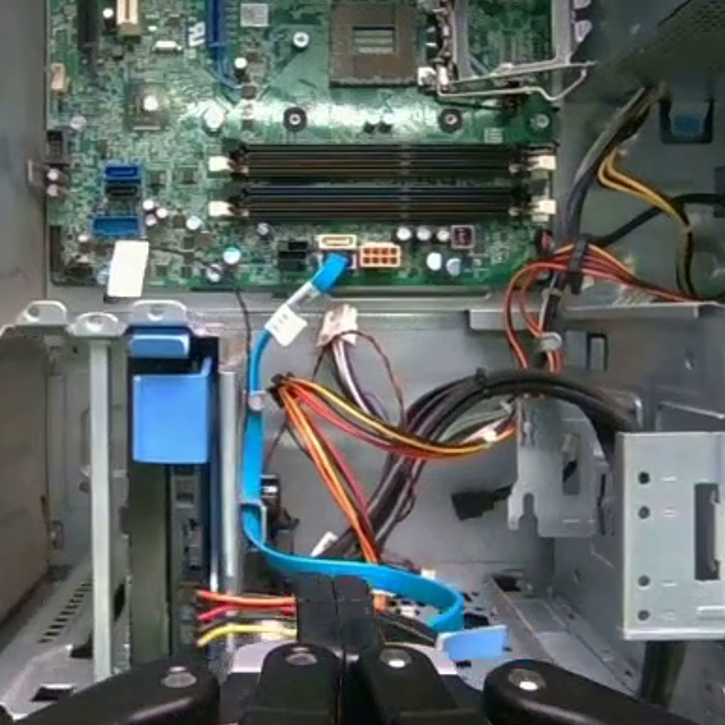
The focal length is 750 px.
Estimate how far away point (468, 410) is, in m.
0.331
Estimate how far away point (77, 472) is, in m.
0.378
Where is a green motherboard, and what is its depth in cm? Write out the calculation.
Location: (256, 107)
Edges: (49, 77), (496, 77)
Apparent size = 496 − 49 = 447 px
Physical size ≈ 21.4 cm
Depth = focal length × physical size / apparent size = 750 × 21.4 / 447 = 35.9 cm
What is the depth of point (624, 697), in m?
0.100
